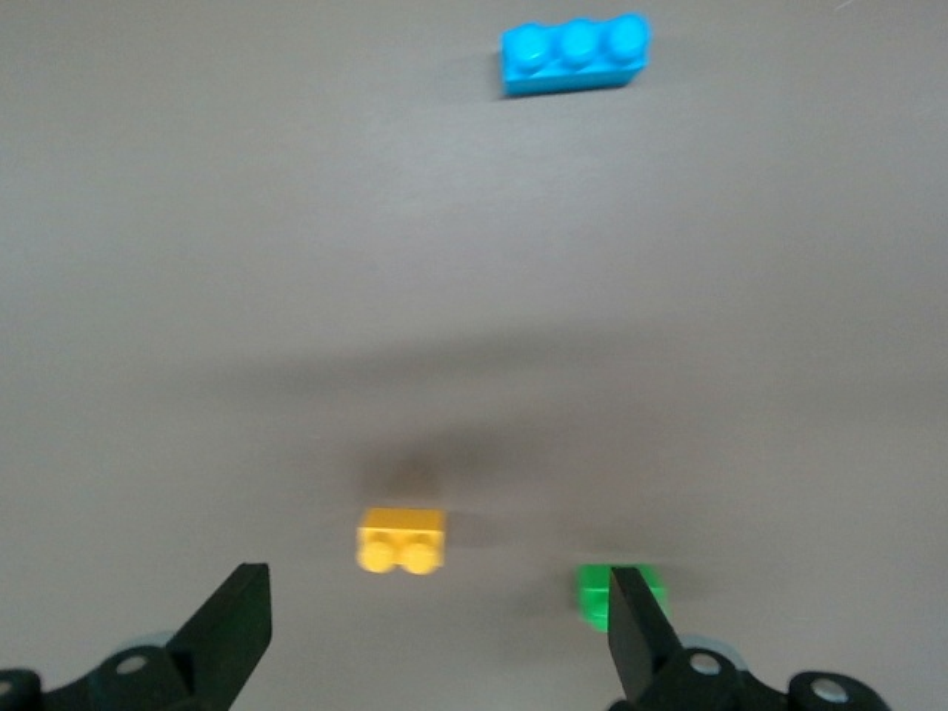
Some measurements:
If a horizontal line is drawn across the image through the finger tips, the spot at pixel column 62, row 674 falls below it.
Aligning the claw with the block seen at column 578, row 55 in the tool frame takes 7.4 cm right and 24.1 cm up.
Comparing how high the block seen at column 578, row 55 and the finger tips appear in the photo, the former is higher.
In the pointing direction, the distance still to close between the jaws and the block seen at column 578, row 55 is 22.5 cm.
